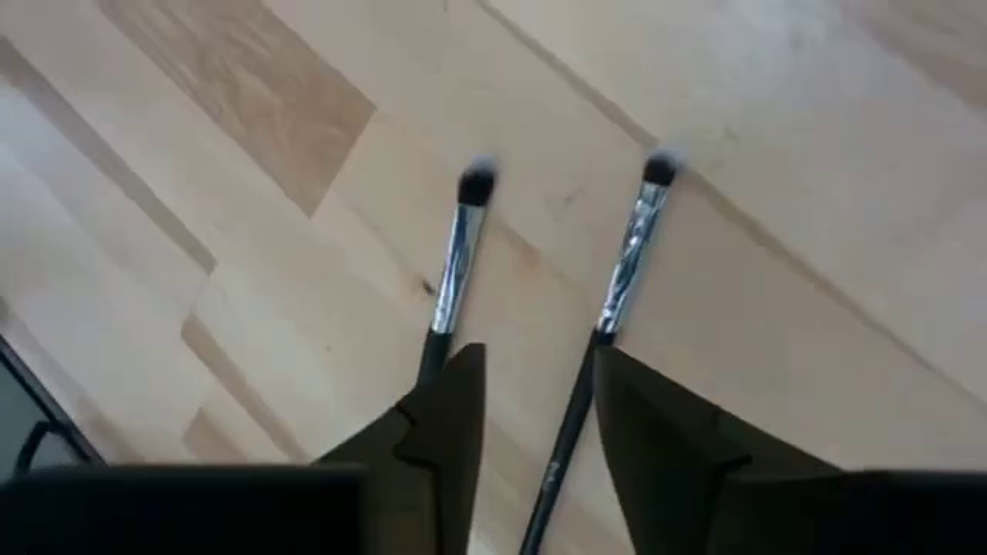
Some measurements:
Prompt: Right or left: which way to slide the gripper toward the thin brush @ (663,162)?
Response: Right.

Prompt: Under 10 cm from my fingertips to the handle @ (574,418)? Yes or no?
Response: Yes.

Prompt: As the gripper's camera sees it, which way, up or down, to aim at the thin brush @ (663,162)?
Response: Up.

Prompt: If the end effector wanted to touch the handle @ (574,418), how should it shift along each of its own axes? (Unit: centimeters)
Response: 1.3 cm right, then 3.4 cm down, then 2.8 cm forward.

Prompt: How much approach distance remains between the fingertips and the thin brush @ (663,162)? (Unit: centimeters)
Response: 3.4 cm.

